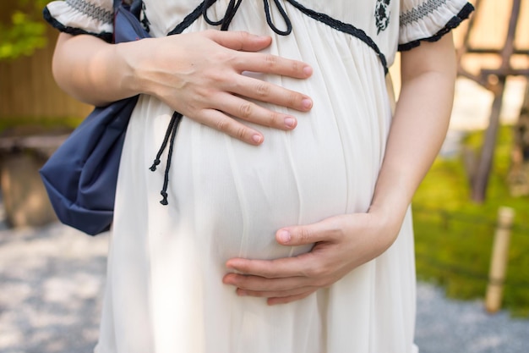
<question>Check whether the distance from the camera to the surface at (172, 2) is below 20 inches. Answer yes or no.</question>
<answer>No</answer>
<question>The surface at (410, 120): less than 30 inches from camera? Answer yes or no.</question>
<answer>No</answer>
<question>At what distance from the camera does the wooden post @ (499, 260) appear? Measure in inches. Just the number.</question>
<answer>115.4</answer>
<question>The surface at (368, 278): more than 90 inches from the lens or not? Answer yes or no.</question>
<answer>No</answer>
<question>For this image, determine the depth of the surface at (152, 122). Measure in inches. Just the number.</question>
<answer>45.8</answer>
